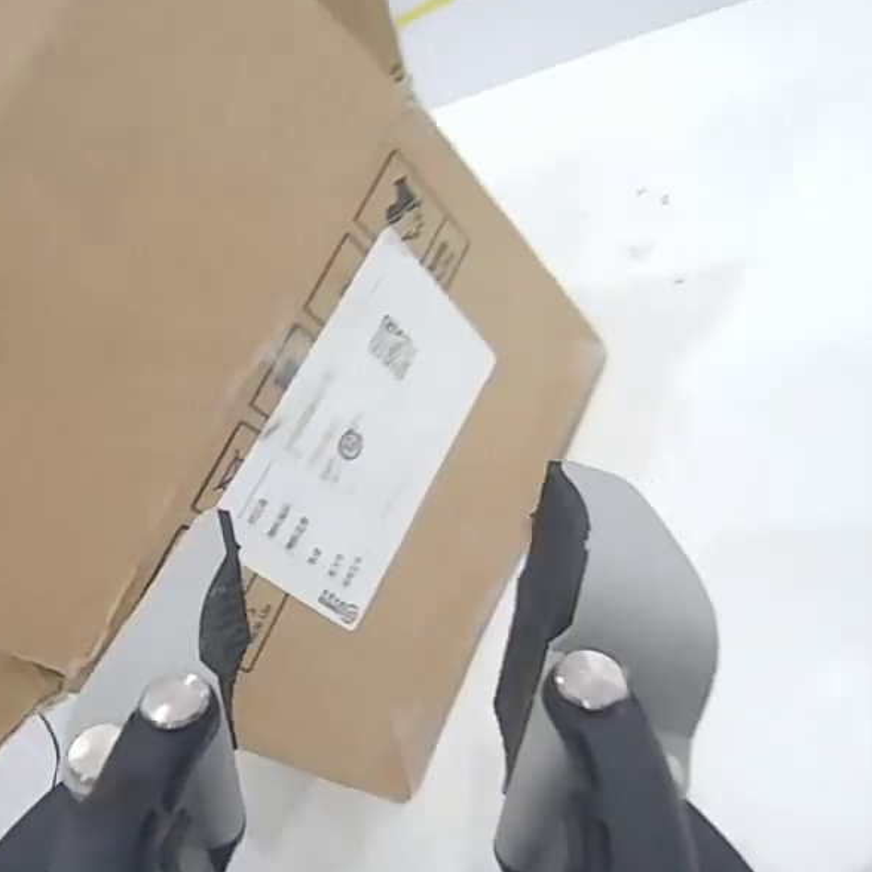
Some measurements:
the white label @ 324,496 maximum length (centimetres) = 12.6
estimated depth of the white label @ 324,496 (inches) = 9.9
